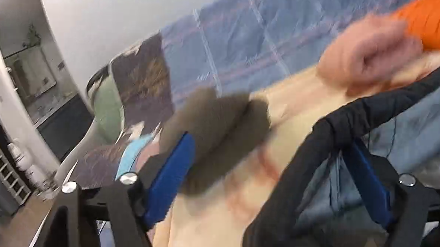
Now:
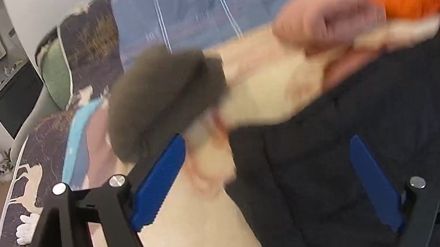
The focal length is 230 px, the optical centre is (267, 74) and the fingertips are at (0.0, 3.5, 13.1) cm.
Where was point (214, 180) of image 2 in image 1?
[253, 211]
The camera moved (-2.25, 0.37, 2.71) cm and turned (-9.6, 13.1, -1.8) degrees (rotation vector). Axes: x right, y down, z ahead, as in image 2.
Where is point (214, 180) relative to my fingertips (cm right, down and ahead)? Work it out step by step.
In image 1: (253, 211)
Lens distortion: too large to triangulate
Depth ≈ 30.1 cm
Right of the camera ≈ -7.7 cm
Down from the camera ≈ 15.4 cm
From the fingertips = (right, down, depth) - fingertips = (-7.7, 15.4, 30.1) - (0.0, 3.5, 13.1) = (-7.7, 11.9, 17.0) cm
Between the fingers? no
